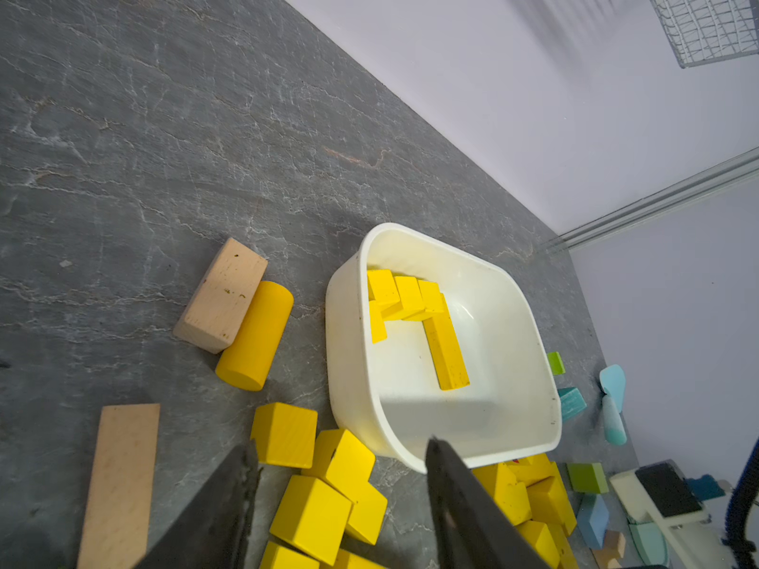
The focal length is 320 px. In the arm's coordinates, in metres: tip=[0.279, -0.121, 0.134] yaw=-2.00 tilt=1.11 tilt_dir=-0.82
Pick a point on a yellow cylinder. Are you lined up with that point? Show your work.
Yellow cylinder: at (243, 366)
Where the gripper would land if lowered vertically: (205, 465)
Error right in the picture ≈ 0.003 m
Error up in the picture ≈ 0.046 m
Picture right, in the arm's axes = (cos(yaw), sin(yaw)) = (cos(-2.00), sin(-2.00)) = (-0.416, -0.909)
Picture up, in the arm's axes = (-sin(yaw), cos(yaw)) = (0.909, -0.416)
Move = error right * picture right + error up * picture up = 0.003 * (-0.416, -0.909) + 0.046 * (0.909, -0.416) = (0.041, -0.022) m
New position = tip + move = (0.279, -0.121) + (0.041, -0.022) = (0.320, -0.143) m
Length of the move = sqrt(0.041^2 + (-0.022)^2) = 0.047 m
Lined up (within 0.02 m)? 0.047 >= 0.02, so no
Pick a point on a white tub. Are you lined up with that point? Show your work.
White tub: at (496, 419)
Where the gripper would land if lowered vertically: (205, 465)
Error right in the picture ≈ 0.294 m
Error up in the picture ≈ 0.042 m
Picture right, in the arm's axes = (cos(yaw), sin(yaw)) = (cos(-2.00), sin(-2.00)) = (-0.416, -0.909)
Picture up, in the arm's axes = (-sin(yaw), cos(yaw)) = (0.909, -0.416)
Move = error right * picture right + error up * picture up = 0.294 * (-0.416, -0.909) + 0.042 * (0.909, -0.416) = (-0.084, -0.285) m
New position = tip + move = (0.279, -0.121) + (-0.084, -0.285) = (0.195, -0.406) m
Length of the move = sqrt((-0.084)^2 + (-0.285)^2) = 0.297 m
Lined up (within 0.02 m)? 0.297 >= 0.02, so no
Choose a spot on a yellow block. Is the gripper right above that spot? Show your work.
Yellow block: at (313, 512)
Where the gripper would land if lowered vertically: (205, 465)
Error right in the picture ≈ 0.053 m
Error up in the picture ≈ -0.021 m
Picture right, in the arm's axes = (cos(yaw), sin(yaw)) = (cos(-2.00), sin(-2.00)) = (-0.416, -0.909)
Picture up, in the arm's axes = (-sin(yaw), cos(yaw)) = (0.909, -0.416)
Move = error right * picture right + error up * picture up = 0.053 * (-0.416, -0.909) + (-0.021) * (0.909, -0.416) = (-0.041, -0.039) m
New position = tip + move = (0.279, -0.121) + (-0.041, -0.039) = (0.238, -0.160) m
Length of the move = sqrt((-0.041)^2 + (-0.039)^2) = 0.057 m
Lined up (within 0.02 m)? 0.057 >= 0.02, so no
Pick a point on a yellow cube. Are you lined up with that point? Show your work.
Yellow cube: at (345, 459)
Where the gripper would land if lowered vertically: (205, 465)
Error right in the picture ≈ 0.073 m
Error up in the picture ≈ 0.004 m
Picture right, in the arm's axes = (cos(yaw), sin(yaw)) = (cos(-2.00), sin(-2.00)) = (-0.416, -0.909)
Picture up, in the arm's axes = (-sin(yaw), cos(yaw)) = (0.909, -0.416)
Move = error right * picture right + error up * picture up = 0.073 * (-0.416, -0.909) + 0.004 * (0.909, -0.416) = (-0.027, -0.068) m
New position = tip + move = (0.279, -0.121) + (-0.027, -0.068) = (0.252, -0.189) m
Length of the move = sqrt((-0.027)^2 + (-0.068)^2) = 0.073 m
Lined up (within 0.02 m)? 0.073 >= 0.02, so no
